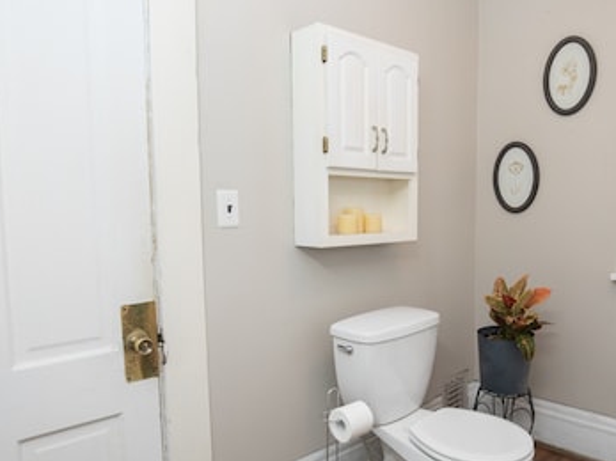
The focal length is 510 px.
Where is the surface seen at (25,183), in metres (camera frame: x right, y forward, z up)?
(-0.70, 1.41, 0.12)

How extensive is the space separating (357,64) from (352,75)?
53 mm

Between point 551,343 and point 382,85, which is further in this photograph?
point 551,343

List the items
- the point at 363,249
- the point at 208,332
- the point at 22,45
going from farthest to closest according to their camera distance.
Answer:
the point at 363,249, the point at 208,332, the point at 22,45

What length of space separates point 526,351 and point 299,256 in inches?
43.9

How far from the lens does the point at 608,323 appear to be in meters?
2.20

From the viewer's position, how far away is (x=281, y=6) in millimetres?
1890

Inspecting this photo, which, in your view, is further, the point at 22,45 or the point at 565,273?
the point at 565,273

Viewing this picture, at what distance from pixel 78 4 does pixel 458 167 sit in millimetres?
1836

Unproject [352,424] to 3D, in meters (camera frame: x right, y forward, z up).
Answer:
(0.16, 1.73, -0.68)

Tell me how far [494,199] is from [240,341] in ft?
5.24

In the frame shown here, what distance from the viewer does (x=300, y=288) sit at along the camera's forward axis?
1.99 meters

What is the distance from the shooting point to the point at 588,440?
2.26 m

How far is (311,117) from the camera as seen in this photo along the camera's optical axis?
6.09 feet

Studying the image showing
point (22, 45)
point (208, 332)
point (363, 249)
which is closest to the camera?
point (22, 45)

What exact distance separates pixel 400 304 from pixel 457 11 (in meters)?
1.54

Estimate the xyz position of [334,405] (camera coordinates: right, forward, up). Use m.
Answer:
(0.12, 2.10, -0.73)

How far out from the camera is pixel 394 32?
2.27 metres

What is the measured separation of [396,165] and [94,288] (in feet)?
3.85

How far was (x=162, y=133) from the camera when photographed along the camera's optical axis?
1.60 m

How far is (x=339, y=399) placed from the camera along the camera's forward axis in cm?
205

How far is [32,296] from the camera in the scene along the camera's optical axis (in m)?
1.42

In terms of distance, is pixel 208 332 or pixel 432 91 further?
pixel 432 91
